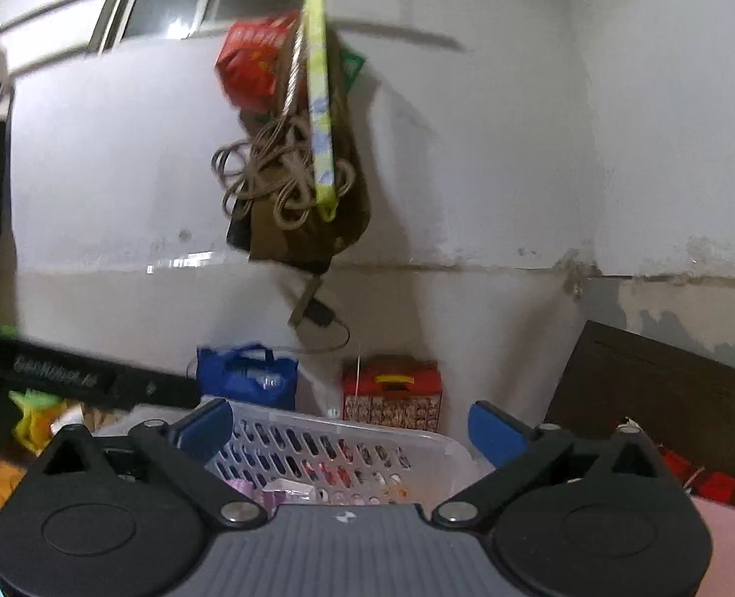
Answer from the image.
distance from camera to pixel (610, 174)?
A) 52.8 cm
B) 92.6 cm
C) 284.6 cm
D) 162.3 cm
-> B) 92.6 cm
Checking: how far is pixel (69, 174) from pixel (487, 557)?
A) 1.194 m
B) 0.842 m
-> A) 1.194 m
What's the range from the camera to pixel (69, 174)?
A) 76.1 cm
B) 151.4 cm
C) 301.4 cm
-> A) 76.1 cm
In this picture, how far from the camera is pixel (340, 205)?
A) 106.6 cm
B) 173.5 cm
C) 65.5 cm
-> C) 65.5 cm
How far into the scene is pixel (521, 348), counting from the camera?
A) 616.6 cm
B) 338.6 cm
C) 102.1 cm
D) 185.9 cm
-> C) 102.1 cm
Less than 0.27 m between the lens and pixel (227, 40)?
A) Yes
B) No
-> B) No
